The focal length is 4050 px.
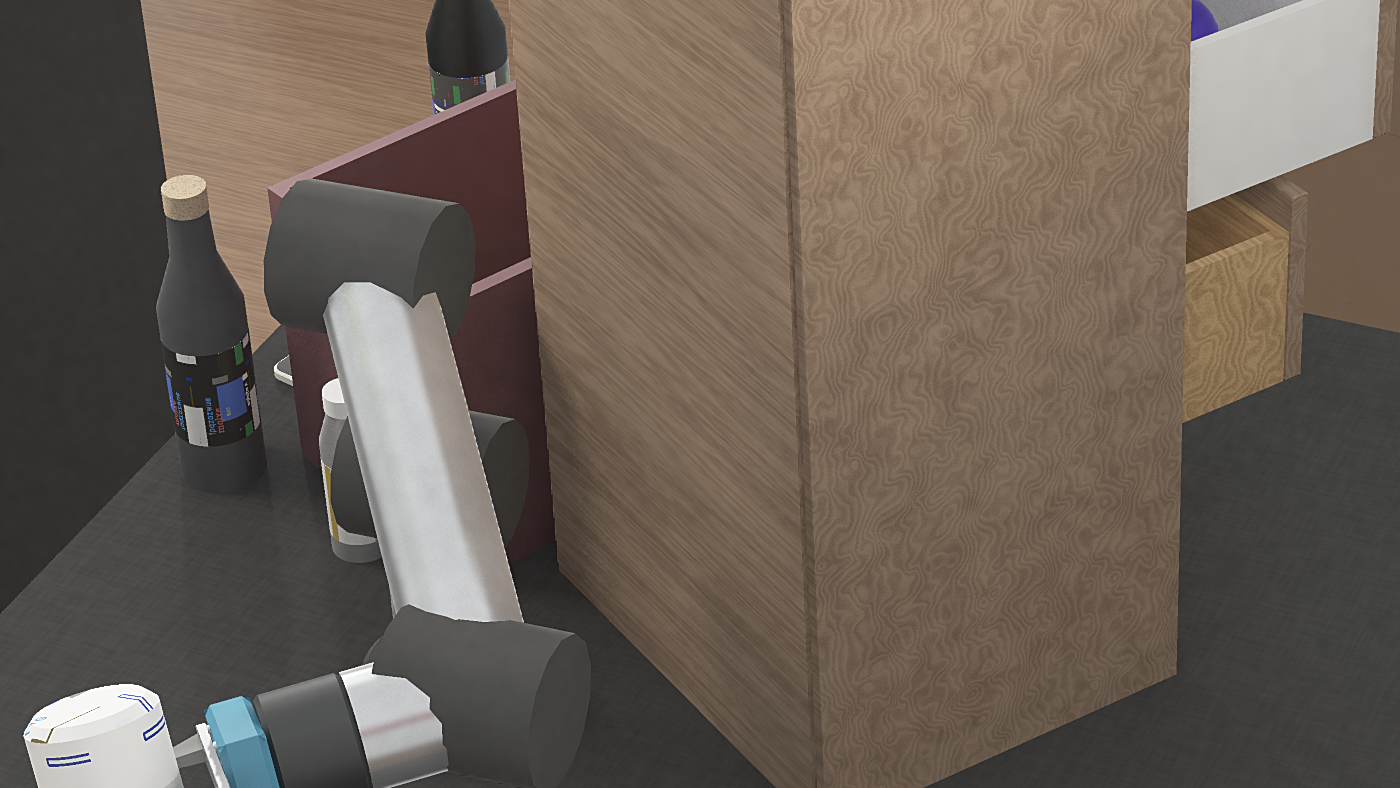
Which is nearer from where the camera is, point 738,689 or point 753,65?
point 753,65

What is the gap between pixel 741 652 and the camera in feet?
8.17

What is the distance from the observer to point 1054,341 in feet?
7.80

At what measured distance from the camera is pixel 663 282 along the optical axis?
240.3 centimetres

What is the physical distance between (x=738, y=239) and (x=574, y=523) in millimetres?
415

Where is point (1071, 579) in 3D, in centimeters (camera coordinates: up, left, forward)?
(-11.4, -22.8, 248.8)

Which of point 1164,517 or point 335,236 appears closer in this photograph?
point 335,236

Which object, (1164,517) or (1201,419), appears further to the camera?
(1201,419)

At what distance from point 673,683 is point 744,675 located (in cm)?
11.4

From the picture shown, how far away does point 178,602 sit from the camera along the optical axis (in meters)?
2.70

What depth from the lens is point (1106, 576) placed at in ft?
8.22

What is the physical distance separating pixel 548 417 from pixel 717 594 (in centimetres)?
20.9

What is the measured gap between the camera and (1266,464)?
9.075ft

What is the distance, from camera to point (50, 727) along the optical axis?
84.10 inches

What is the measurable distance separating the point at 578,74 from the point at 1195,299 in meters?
0.40

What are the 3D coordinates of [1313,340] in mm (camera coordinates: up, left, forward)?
(38, -437, 2885)

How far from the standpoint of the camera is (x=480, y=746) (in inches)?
85.19
